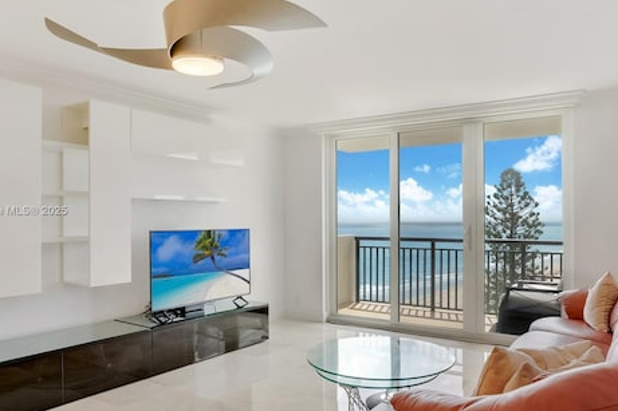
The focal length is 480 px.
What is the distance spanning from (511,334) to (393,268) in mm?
1433

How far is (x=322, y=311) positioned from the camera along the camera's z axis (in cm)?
590

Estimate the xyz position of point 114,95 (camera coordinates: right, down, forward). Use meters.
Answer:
(-1.70, -0.96, 4.26)

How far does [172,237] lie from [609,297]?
3.52 m

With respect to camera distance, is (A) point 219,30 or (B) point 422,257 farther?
(B) point 422,257

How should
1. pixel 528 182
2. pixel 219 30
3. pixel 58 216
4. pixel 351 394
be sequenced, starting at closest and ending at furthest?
pixel 219 30
pixel 351 394
pixel 58 216
pixel 528 182

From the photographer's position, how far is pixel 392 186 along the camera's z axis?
5.54 metres

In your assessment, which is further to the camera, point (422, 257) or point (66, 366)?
point (422, 257)

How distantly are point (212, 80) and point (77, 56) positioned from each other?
100cm

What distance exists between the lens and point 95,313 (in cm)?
413

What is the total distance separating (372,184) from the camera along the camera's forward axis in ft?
18.9

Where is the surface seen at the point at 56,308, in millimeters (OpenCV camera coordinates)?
(-1999, 822, 3862)

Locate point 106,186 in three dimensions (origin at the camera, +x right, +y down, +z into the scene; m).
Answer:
(-1.60, -0.15, 3.85)

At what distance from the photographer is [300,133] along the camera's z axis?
607 centimetres

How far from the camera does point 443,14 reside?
2622mm

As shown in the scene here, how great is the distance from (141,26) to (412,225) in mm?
3653

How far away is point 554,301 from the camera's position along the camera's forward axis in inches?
175

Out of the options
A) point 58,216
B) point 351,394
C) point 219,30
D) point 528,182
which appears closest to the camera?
point 219,30

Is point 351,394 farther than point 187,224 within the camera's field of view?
No

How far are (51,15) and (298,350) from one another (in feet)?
11.2

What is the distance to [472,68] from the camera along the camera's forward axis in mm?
3600

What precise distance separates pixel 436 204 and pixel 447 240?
0.42m

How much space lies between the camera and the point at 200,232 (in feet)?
15.0
